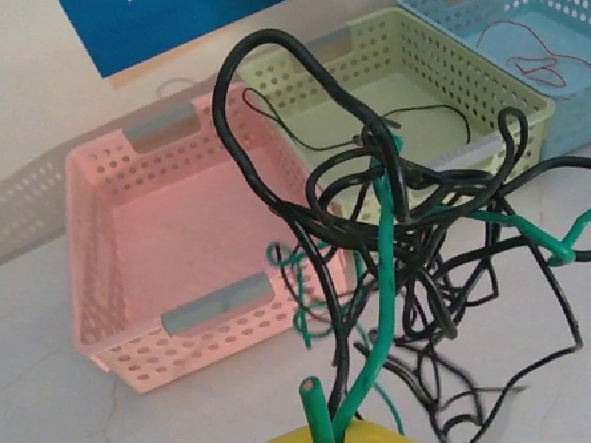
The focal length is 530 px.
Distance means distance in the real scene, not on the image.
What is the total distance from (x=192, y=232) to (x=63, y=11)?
0.24 m

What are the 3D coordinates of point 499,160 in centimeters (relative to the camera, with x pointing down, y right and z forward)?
(-5.3, 17.7, 44.7)

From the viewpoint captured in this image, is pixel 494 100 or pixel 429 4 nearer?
pixel 494 100

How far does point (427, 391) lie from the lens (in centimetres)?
36.2

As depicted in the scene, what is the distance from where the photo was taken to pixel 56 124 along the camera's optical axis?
23.01 inches

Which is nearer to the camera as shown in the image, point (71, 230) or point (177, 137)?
point (71, 230)

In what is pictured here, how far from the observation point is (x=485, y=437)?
1.083ft

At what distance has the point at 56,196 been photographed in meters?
0.63

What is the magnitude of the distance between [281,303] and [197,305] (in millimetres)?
69

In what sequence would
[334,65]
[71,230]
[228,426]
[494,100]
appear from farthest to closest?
1. [334,65]
2. [494,100]
3. [71,230]
4. [228,426]

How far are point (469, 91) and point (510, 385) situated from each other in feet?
1.05

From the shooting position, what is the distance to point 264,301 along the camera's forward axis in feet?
1.28

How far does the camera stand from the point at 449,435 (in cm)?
33.7

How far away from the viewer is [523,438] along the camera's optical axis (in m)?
0.32

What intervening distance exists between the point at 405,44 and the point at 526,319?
1.276 feet

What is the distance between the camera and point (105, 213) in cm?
58.4

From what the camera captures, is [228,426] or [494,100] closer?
[228,426]

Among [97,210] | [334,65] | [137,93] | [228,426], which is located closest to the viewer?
[228,426]

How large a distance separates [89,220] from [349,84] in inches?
13.68

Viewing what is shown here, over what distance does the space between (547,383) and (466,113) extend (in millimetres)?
317

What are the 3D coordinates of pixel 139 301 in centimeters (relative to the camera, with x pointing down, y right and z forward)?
(7.6, -14.7, 49.9)

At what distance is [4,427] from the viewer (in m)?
0.44

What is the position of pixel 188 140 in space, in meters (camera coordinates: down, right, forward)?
(-0.090, -0.119, 0.601)
